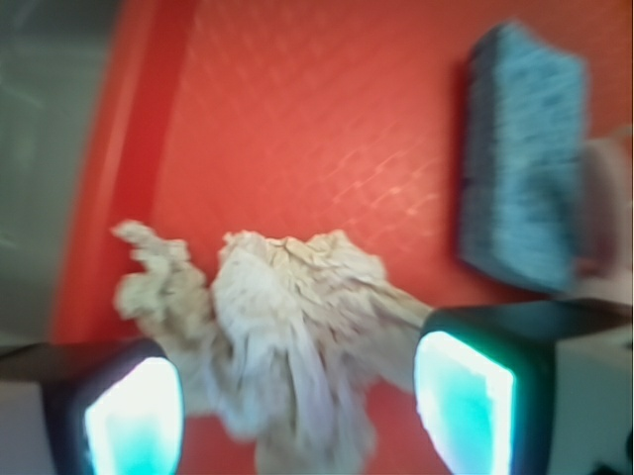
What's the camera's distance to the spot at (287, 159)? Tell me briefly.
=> Maybe 11.0 cm.
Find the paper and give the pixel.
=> (288, 336)
